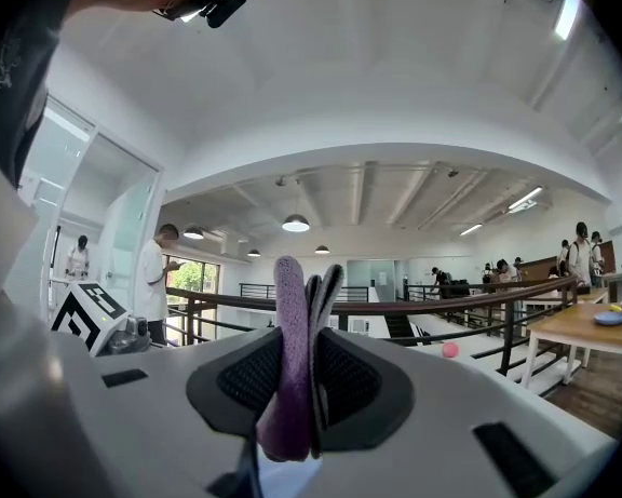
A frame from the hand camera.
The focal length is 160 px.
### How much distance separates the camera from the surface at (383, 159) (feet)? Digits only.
4.1

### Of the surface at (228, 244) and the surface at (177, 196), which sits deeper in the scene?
surface at (228, 244)

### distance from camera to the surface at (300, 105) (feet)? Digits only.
4.6

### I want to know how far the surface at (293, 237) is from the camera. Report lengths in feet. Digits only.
23.0

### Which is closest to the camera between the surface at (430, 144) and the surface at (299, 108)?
surface at (430, 144)

